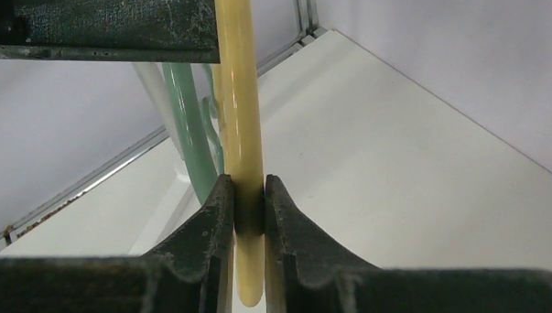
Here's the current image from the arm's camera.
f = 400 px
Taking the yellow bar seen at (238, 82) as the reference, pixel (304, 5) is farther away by 60.7 centimeters.
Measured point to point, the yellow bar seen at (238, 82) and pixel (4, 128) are 57.3 centimeters apart.
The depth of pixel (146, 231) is 54.8 centimeters.
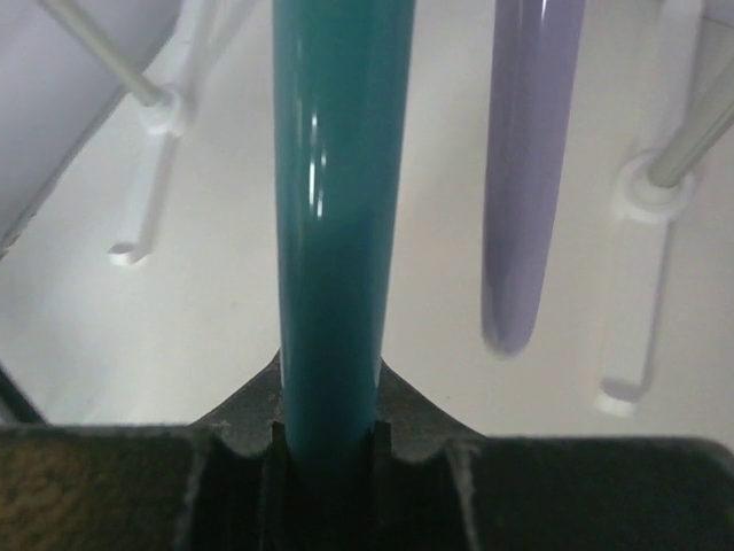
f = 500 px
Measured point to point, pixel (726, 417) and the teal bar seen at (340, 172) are 44.5 centimeters apart.
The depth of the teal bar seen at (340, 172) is 6.1 centimeters.
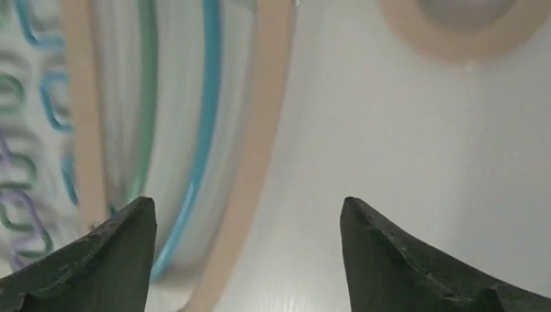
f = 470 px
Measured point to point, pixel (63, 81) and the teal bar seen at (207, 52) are 8.7 centimeters apart.
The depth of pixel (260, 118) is 25.0 centimeters.
